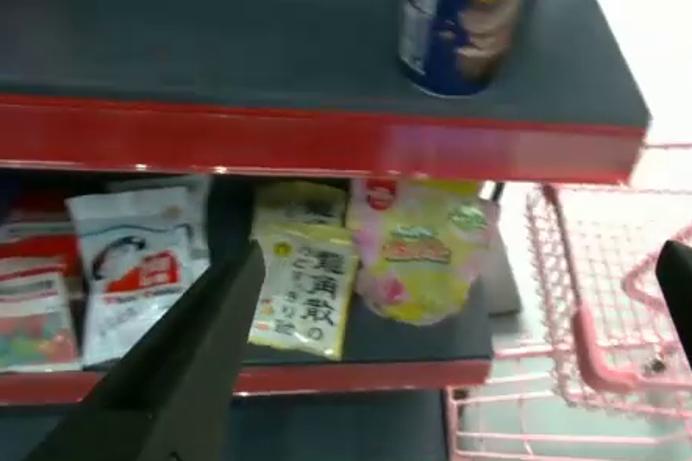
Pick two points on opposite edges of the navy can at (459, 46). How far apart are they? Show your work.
Actual span ≈ 6.5 cm
Opposite edges: (399, 46), (510, 46)
Apparent span = 510 - 399 = 111 px
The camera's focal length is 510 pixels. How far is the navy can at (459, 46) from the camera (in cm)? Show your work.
Depth = focal length · actual span / apparent span = 510 · 6.5 / 111 = 29.9 cm
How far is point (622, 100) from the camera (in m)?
0.338
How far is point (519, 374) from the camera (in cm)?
123.3
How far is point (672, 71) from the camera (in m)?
2.121
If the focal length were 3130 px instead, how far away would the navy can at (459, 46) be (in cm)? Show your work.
Depth = focal length · actual span / apparent span = 3130 · 6.5 / 111 = 183.3 cm
